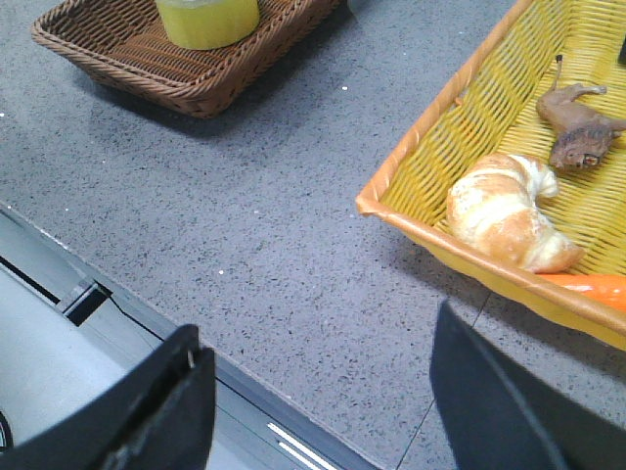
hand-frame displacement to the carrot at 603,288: 17.2 cm to the right, 6.8 cm down, 16.3 cm forward
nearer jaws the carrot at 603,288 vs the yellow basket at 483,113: the carrot
